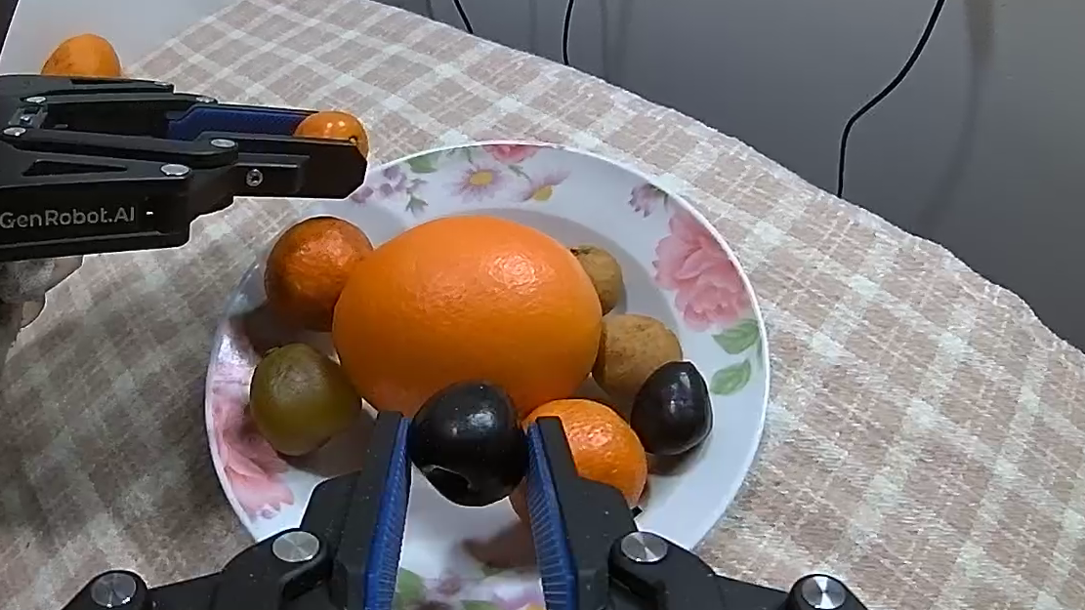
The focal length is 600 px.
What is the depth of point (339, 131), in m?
0.19
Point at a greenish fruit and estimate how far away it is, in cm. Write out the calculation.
Position in the image: (302, 397)
Opposite edges: (269, 351), (326, 441)
Apparent size = √((326 - 269)² + (441 - 351)²) = 107 px
True size ≈ 3.2 cm
Depth = focal length × true size / apparent size = 600 × 3.2 / 107 = 17.9 cm
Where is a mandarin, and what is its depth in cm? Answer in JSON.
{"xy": [316, 270], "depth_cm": 18.3}
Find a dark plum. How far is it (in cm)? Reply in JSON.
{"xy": [673, 407], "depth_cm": 14.8}
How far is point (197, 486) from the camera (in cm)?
19.3
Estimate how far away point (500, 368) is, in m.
0.15
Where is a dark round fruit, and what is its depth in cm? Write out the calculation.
Position in the image: (470, 453)
Opposite edges: (436, 394), (504, 496)
Apparent size = √((504 - 436)² + (496 - 394)²) = 123 px
True size ≈ 2.4 cm
Depth = focal length × true size / apparent size = 600 × 2.4 / 123 = 11.7 cm
